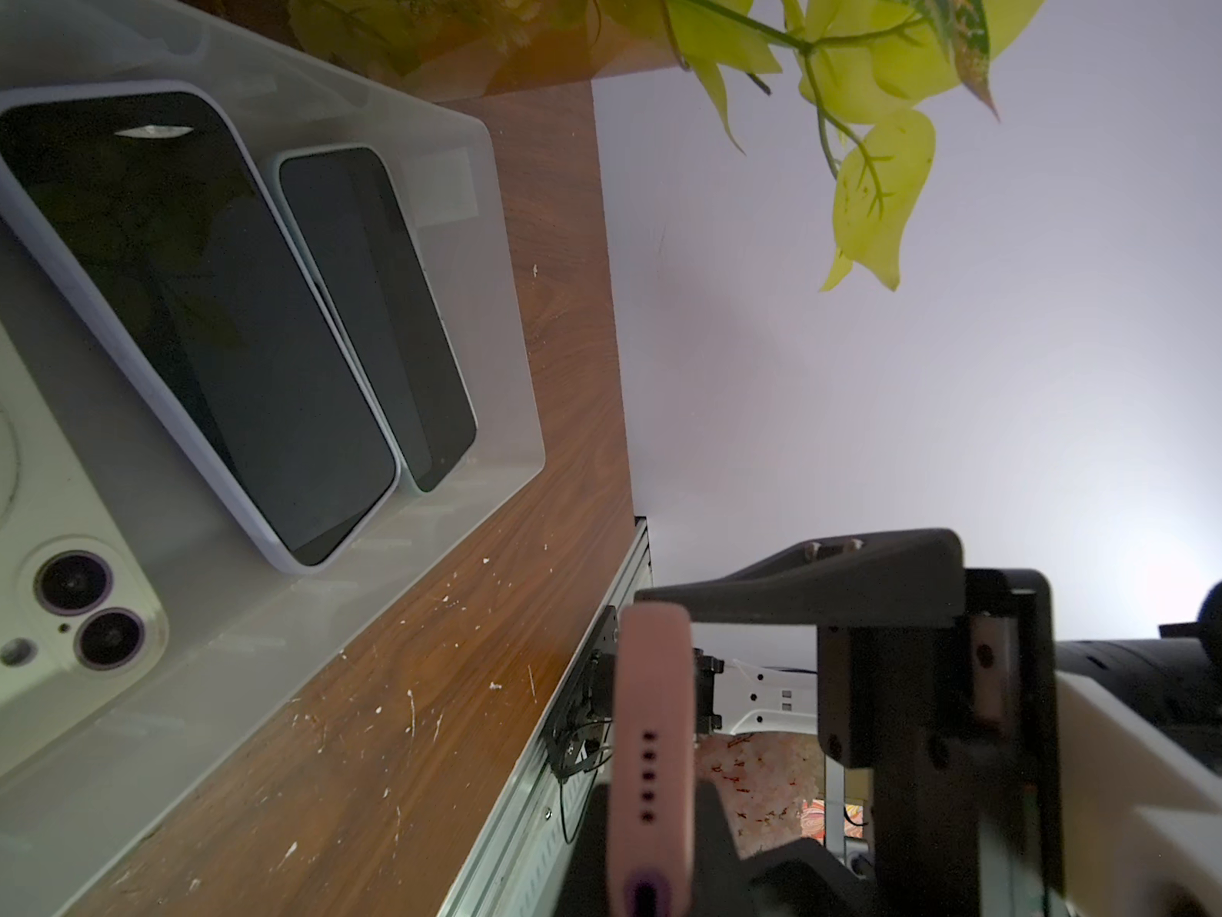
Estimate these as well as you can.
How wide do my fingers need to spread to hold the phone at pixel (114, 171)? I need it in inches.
3.0 in
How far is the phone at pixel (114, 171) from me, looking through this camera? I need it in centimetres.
15.2 cm
